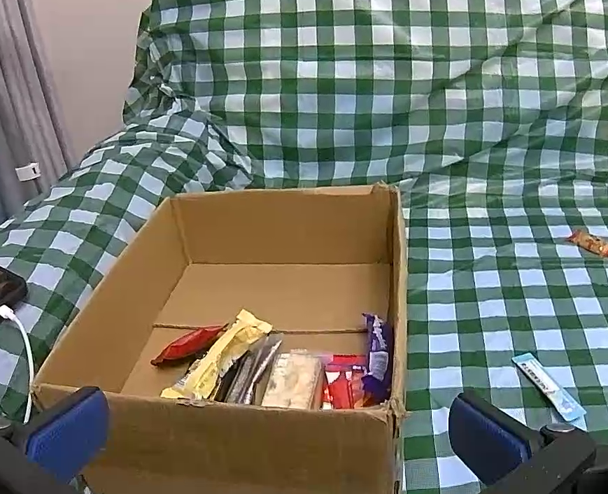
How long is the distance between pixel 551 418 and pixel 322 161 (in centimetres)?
55.5

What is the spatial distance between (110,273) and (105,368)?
93 millimetres

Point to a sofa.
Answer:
(564, 96)

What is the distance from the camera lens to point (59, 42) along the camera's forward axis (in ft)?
3.445

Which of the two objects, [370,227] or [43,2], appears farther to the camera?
[43,2]

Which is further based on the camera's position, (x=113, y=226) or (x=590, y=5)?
(x=590, y=5)

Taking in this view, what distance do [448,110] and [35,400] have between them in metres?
0.686

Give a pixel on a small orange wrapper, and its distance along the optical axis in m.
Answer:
(592, 243), 0.638 m

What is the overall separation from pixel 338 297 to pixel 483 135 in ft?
1.227

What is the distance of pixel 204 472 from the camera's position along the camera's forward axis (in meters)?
0.359

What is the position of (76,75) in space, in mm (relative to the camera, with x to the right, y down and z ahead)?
(-521, -404, 1086)

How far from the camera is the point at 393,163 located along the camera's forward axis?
2.638ft

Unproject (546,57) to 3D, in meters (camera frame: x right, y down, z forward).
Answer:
(0.382, -0.299, 0.719)

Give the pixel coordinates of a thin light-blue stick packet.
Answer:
[550, 397]

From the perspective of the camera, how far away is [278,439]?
0.328m

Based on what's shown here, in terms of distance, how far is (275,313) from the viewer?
22.58 inches

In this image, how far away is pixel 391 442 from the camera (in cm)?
31.7

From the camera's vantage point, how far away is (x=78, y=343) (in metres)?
0.423

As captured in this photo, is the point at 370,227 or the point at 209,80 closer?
the point at 370,227

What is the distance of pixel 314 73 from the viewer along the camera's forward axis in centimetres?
80.6
